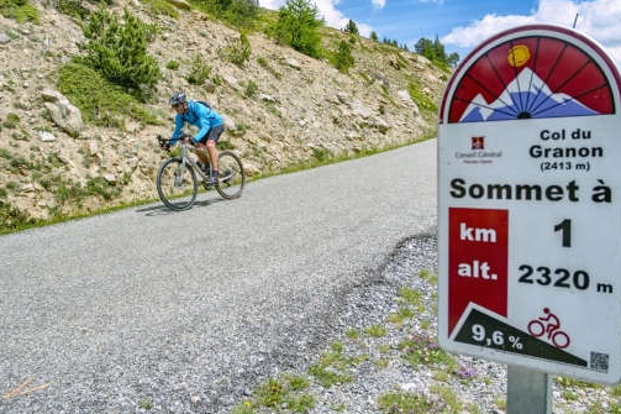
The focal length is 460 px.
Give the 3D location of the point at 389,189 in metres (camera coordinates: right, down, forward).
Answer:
(1.79, -0.39, 10.37)

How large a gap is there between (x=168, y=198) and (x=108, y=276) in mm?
4873

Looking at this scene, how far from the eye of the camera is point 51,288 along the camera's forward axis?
5242 millimetres

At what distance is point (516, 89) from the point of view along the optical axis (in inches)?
56.1

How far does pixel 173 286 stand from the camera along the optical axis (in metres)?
5.20

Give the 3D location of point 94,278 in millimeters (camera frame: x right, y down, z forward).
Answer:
(-2615, 866, 5493)

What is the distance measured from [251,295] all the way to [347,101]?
21.8 meters

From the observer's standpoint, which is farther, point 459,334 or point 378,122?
point 378,122

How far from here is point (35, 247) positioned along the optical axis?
6980 millimetres

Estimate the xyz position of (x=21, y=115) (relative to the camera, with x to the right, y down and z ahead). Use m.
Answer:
(-6.86, -2.17, 10.74)

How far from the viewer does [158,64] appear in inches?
632

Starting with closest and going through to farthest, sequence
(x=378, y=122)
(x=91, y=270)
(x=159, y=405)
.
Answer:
(x=159, y=405) → (x=91, y=270) → (x=378, y=122)

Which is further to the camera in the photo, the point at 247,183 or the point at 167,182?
the point at 247,183

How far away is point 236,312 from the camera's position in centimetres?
448

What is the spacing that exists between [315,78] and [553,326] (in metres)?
24.6

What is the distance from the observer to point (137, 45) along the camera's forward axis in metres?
13.9

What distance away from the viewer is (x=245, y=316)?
14.3 ft

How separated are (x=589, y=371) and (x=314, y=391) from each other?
7.50 feet

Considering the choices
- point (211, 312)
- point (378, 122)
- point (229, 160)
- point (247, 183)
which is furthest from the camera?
point (378, 122)

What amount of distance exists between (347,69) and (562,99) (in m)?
31.5

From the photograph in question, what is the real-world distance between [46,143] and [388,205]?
796 centimetres

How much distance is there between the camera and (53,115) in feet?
36.5

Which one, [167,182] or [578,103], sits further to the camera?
[167,182]
